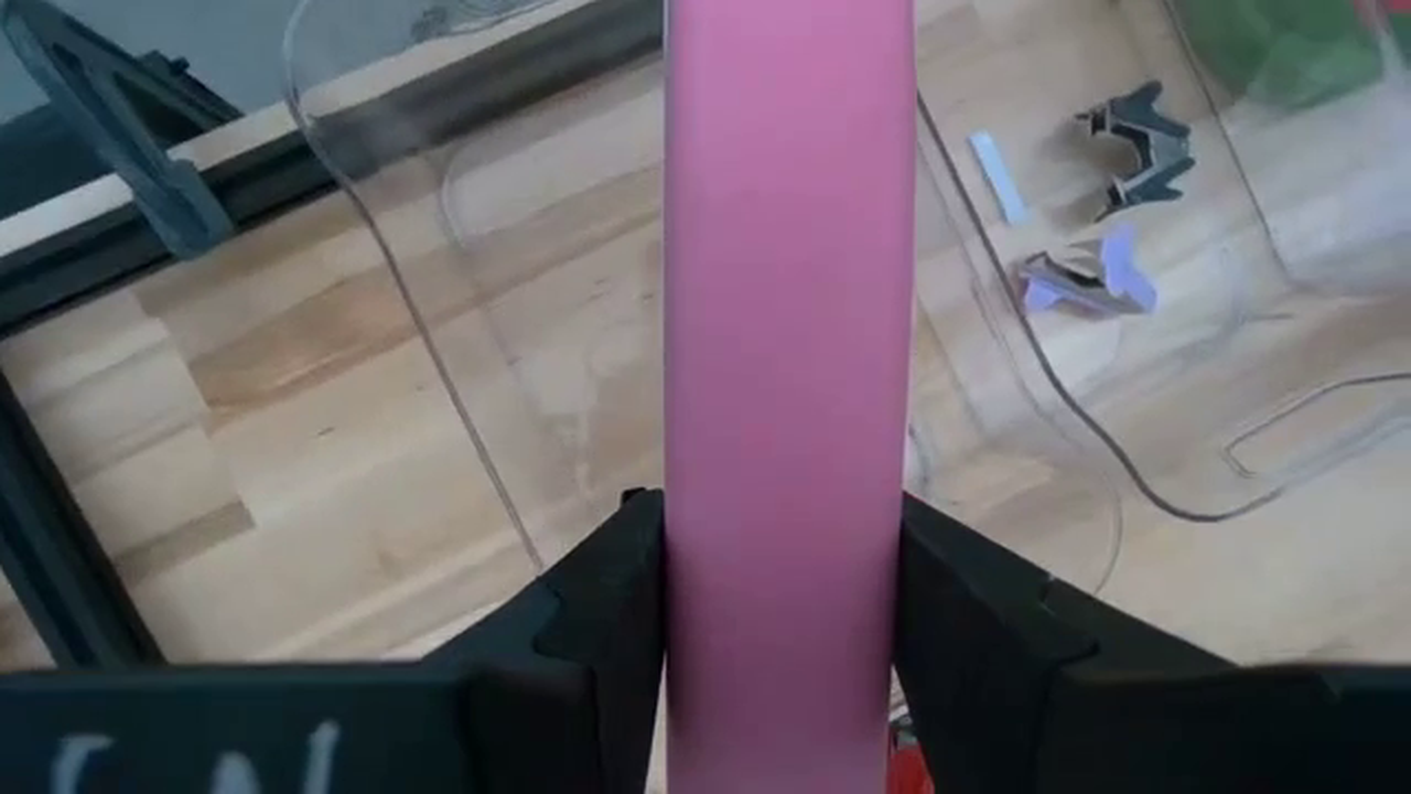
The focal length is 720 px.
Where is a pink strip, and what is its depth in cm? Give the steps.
Pixel: (790, 98)
Edges: (666, 397), (905, 397)
Apparent size = 905 - 666 = 239 px
Real size ~ 2.8 cm
Distance = focal length * real size / apparent size = 720 * 2.8 / 239 = 8.4 cm
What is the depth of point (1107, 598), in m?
0.33
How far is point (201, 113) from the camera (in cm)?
26.0
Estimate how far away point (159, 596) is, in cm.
28.1
